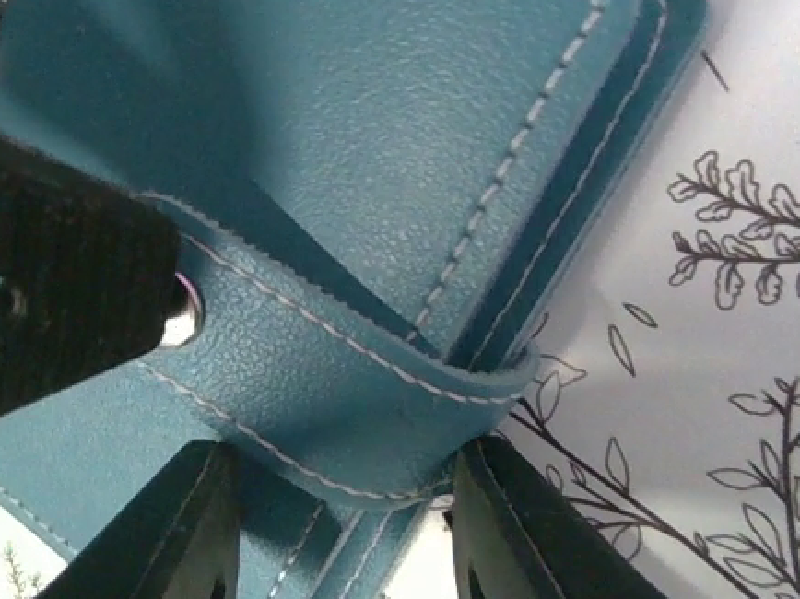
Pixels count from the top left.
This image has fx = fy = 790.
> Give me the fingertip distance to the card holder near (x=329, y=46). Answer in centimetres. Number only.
5.2
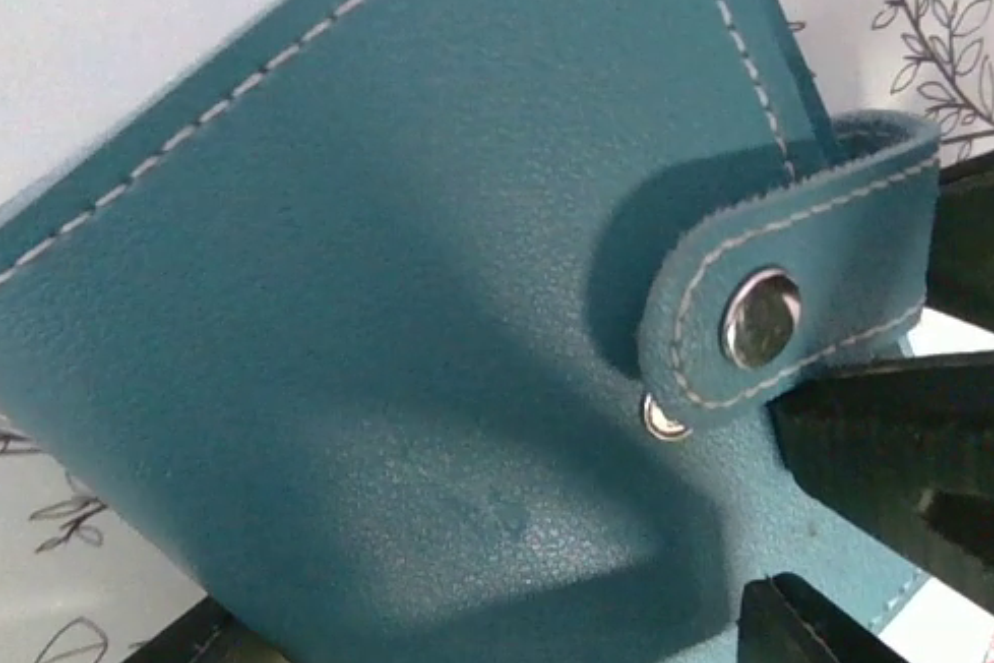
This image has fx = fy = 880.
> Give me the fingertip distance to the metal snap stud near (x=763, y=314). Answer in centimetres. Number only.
4.2
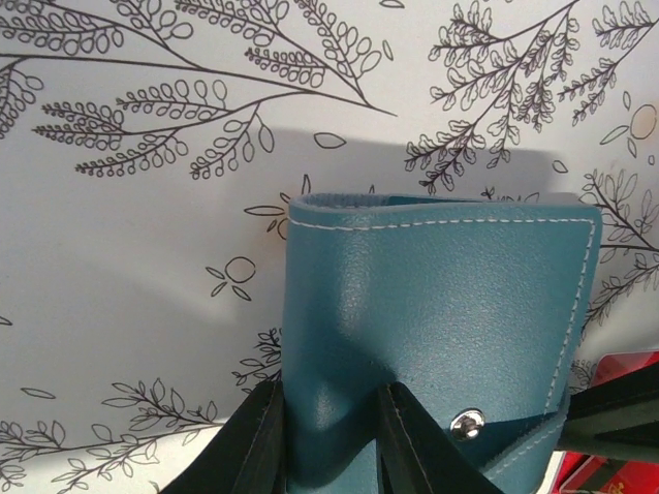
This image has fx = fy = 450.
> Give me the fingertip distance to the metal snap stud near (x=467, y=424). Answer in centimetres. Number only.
3.3
